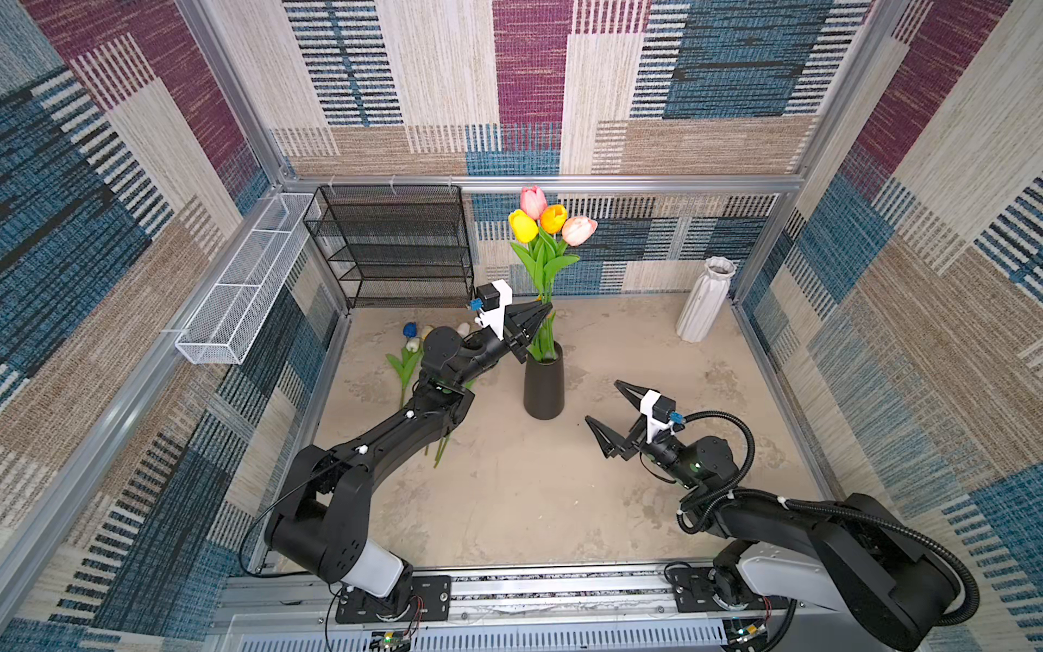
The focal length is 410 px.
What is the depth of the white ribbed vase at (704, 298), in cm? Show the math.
Endpoints: (688, 340), (721, 257)
Real span: about 23.6 cm
Span in the image = sqrt((721 - 688)^2 + (340 - 257)^2) = 89 px
Distance = focal length * real span / span in the image = 410 * 23.6 / 89 = 108.7 cm
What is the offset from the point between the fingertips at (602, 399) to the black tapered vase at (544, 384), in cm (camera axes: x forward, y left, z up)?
15.9, 10.0, 0.9
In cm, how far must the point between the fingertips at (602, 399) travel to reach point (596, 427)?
5.6
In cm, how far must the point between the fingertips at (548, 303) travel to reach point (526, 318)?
5.9
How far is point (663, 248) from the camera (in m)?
1.18
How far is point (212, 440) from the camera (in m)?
0.74
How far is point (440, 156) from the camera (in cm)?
93.6
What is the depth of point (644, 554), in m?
0.80
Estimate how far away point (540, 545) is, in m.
0.81
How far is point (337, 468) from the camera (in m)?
0.48
